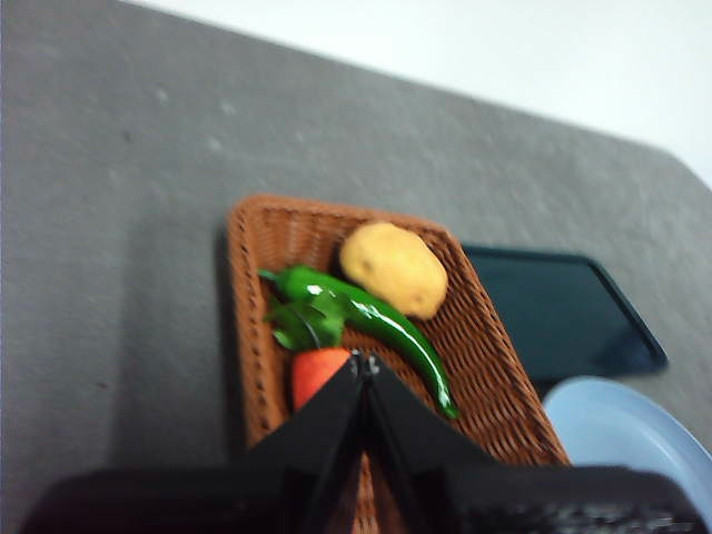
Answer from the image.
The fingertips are 193 mm off the tabletop.
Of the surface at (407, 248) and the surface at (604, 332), the surface at (604, 332) is lower.
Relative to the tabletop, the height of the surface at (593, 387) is 19 mm.
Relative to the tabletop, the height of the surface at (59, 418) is 0 mm.
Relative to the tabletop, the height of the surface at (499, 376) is 48 mm.
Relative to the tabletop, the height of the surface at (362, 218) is 62 mm.
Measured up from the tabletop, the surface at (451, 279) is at 48 mm.
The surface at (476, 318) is 52 mm above the tabletop.
